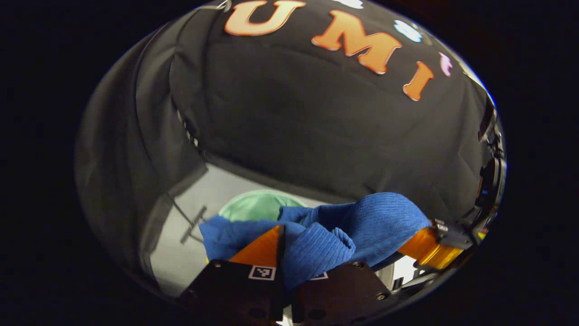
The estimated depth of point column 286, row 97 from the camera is 51.5 centimeters.
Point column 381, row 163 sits 65.5 centimeters from the camera.
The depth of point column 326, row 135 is 61.2 centimeters.
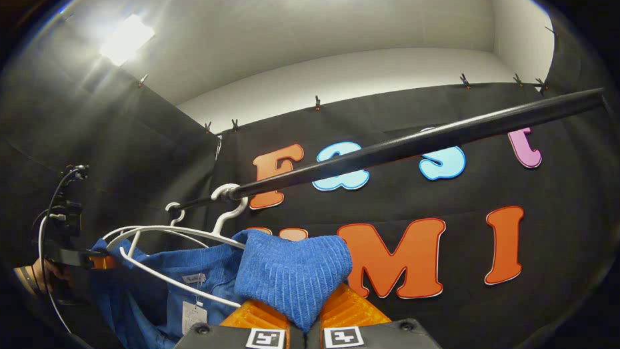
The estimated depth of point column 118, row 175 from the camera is 64.7 centimeters.
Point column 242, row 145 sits 110.3 centimeters from the camera.
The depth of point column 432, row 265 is 50.6 centimeters.
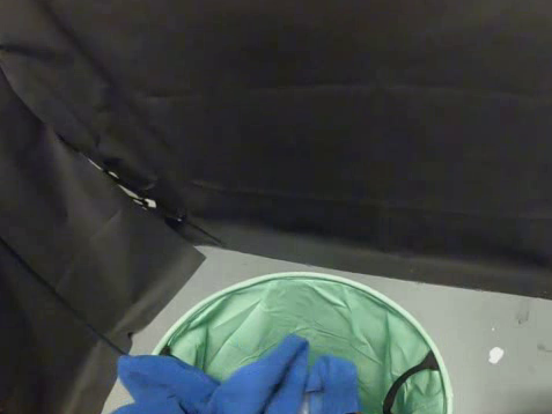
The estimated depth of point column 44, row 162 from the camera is 79.9 centimeters.
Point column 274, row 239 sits 100.5 centimeters from the camera.
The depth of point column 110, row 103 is 78.9 centimeters.
